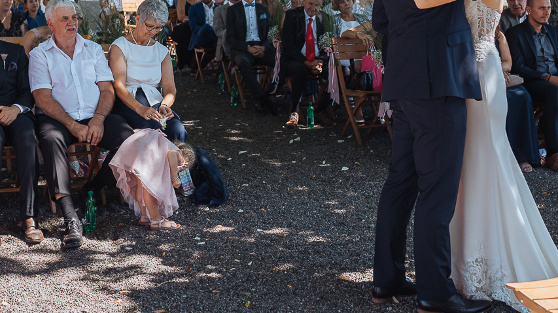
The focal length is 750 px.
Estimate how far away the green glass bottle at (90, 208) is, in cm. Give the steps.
Opposite edges: (91, 190), (90, 232)
Physical span ≈ 29.9 cm
Span in pixels = √((91 − 90)² + (232 − 190)²) = 42 px
Depth = focal length × physical span ÷ span in pixels = 750 × 29.9 ÷ 42 = 533.9 cm
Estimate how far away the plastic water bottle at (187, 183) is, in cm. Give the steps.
Opposite edges: (182, 170), (190, 195)
Physical span ≈ 20.7 cm
Span in pixels = √((190 − 182)² + (195 − 170)²) = 26 px
Depth = focal length × physical span ÷ span in pixels = 750 × 20.7 ÷ 26 = 597.1 cm
